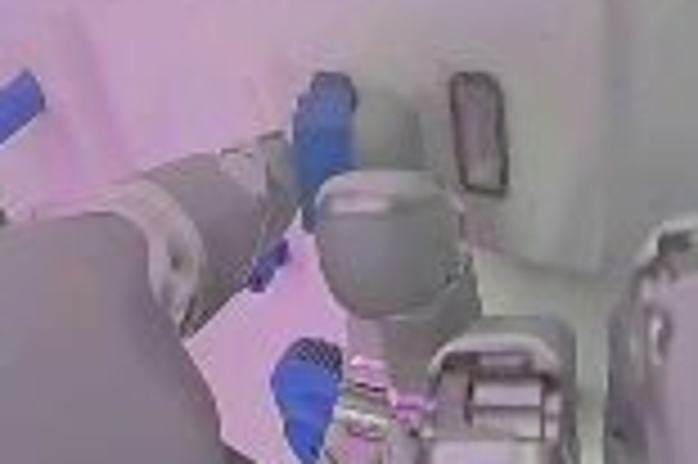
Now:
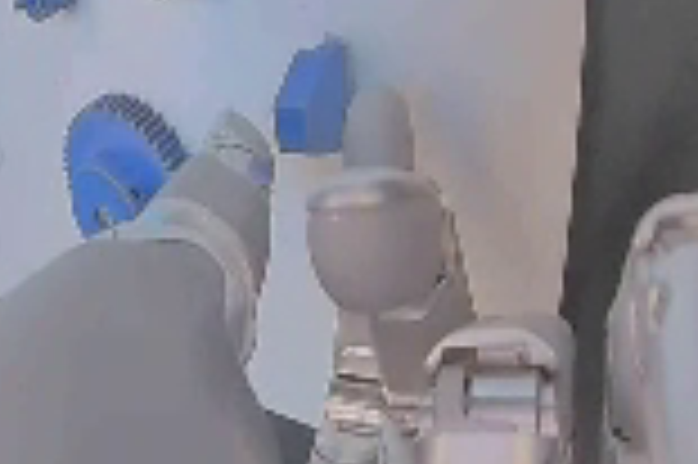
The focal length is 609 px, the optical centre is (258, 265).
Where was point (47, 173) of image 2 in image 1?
[250, 364]
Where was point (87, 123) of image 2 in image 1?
[306, 371]
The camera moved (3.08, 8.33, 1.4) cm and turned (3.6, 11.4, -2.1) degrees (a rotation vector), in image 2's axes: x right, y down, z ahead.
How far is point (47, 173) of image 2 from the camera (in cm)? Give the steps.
Same point in image 1: (250, 364)
Lens distortion: too large to triangulate
Depth by eye ≈ 25.0 cm
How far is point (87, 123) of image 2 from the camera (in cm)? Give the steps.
Same point in image 1: (306, 371)
Lens distortion: too large to triangulate
Depth by eye ≈ 20.2 cm
